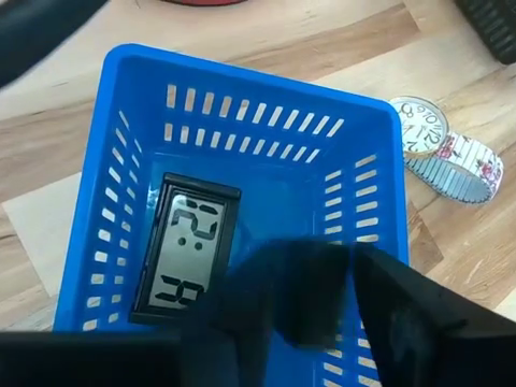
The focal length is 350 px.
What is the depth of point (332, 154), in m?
0.172
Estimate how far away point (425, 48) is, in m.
0.245
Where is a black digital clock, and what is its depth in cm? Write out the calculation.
Position in the image: (188, 253)
Edges: (172, 316), (205, 181)
Size in the image = √((205 − 172)² + (316 − 181)²) = 139 px
Physical size ≈ 5.5 cm
Distance from the camera = focal length × physical size ÷ size in the image = 350 × 5.5 ÷ 139 = 13.8 cm
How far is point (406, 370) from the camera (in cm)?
7.1
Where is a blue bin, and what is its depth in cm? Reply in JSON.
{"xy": [253, 129], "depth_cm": 15.2}
